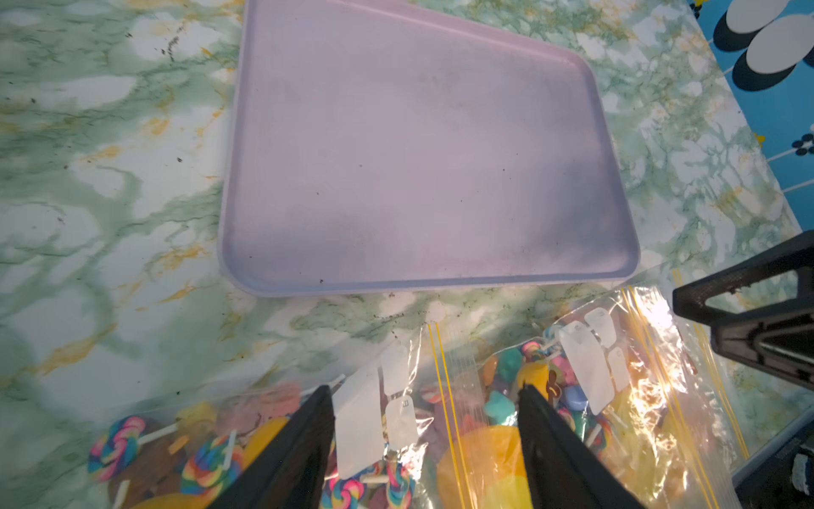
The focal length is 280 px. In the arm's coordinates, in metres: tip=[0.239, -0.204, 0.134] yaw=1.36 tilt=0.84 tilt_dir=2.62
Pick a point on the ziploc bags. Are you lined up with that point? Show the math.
Ziploc bags: at (651, 397)
Going straight down, the gripper lands at: (365, 367)
Gap right in the image ≈ 0.215 m
Gap up in the image ≈ -0.022 m
Image right, in the arm's axes = (cos(yaw), sin(yaw)) = (cos(1.36), sin(1.36)) = (0.209, 0.978)
Image up, in the arm's axes = (-sin(yaw), cos(yaw)) = (-0.978, 0.209)
Move = gap right × image right + gap up × image up = 0.215 × (0.209, 0.978) + (-0.022) × (-0.978, 0.209) = (0.066, 0.206) m
New position = tip + move = (0.239, -0.204) + (0.066, 0.206) = (0.305, 0.002) m
Length of the move = √(0.066² + 0.206²) = 0.216 m
Lined up (within 0.02 m)? 0.216 ≥ 0.02, so no
